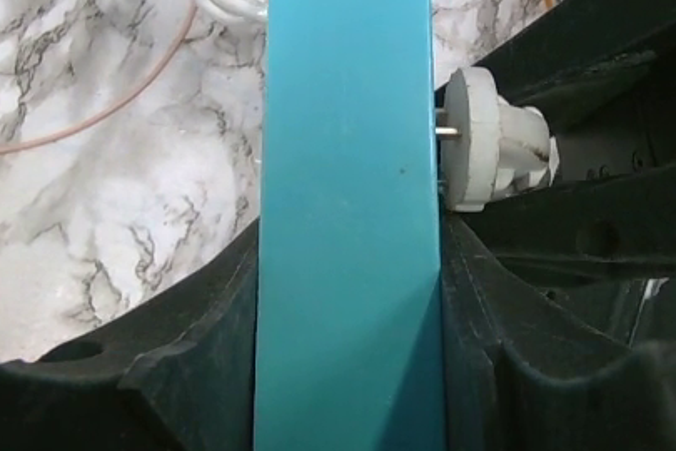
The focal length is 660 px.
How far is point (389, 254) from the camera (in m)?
0.109
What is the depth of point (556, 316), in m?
0.087
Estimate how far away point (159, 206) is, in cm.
35.4
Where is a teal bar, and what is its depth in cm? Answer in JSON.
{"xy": [349, 386], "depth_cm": 10.4}
